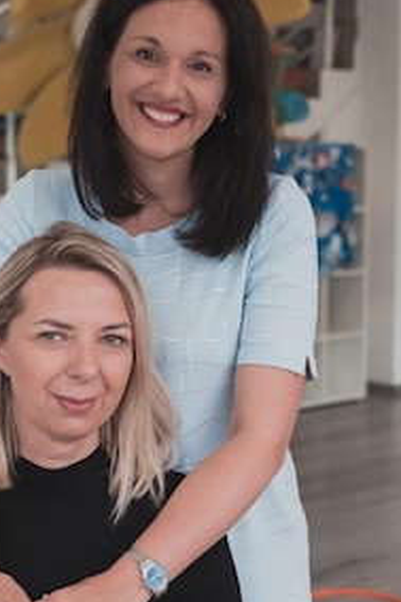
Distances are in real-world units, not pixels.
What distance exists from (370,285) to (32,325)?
634 centimetres

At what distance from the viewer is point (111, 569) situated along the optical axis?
1.37 m

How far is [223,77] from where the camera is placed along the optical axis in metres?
1.58

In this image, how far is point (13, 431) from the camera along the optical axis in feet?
5.02

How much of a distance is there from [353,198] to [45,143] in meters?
3.08

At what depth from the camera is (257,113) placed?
1.61 m

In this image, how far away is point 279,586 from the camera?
1.66m

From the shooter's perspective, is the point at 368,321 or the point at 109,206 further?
the point at 368,321

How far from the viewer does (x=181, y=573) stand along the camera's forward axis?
1.45 m

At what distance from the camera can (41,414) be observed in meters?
1.48

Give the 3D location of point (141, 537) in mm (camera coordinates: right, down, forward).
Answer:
(-58, 230, 1398)

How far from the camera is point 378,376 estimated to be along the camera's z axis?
7746 mm

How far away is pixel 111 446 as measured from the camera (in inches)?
59.8

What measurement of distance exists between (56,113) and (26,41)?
0.25 meters

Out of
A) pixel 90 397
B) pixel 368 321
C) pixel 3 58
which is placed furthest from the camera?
pixel 368 321

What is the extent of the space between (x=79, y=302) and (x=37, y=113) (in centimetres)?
321

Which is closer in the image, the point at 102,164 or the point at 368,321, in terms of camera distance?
the point at 102,164

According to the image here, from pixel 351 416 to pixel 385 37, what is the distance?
2014 mm

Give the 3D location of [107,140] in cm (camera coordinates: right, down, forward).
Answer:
(-11, -19, 165)

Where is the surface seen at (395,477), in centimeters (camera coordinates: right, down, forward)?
(78, 70, 573)

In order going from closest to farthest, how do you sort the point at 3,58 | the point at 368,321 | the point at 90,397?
the point at 90,397, the point at 3,58, the point at 368,321

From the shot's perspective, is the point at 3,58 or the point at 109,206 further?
the point at 3,58

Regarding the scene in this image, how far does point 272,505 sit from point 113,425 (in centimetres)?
24
